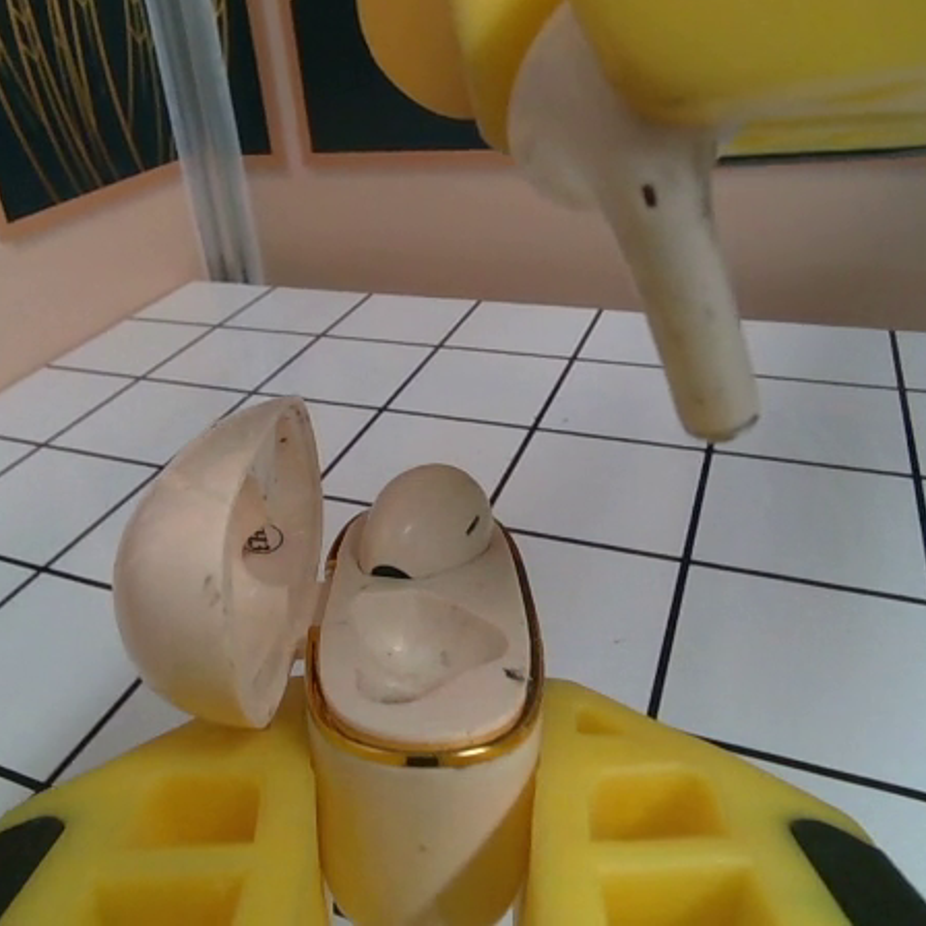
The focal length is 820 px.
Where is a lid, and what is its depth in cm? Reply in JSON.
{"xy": [218, 590], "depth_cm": 6.5}
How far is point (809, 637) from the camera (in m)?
0.326
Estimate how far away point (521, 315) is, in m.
0.643
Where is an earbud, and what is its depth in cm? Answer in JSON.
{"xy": [428, 528], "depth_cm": 8.8}
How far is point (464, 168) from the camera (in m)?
0.697
